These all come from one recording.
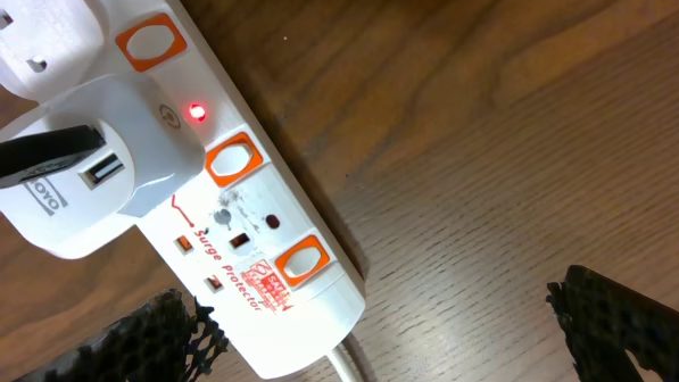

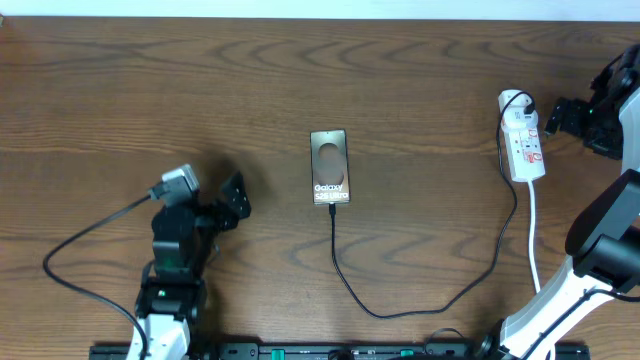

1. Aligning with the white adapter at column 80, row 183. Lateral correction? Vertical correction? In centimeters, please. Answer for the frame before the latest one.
9 centimetres to the left, then 2 centimetres up
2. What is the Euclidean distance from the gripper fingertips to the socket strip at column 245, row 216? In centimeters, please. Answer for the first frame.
8 centimetres
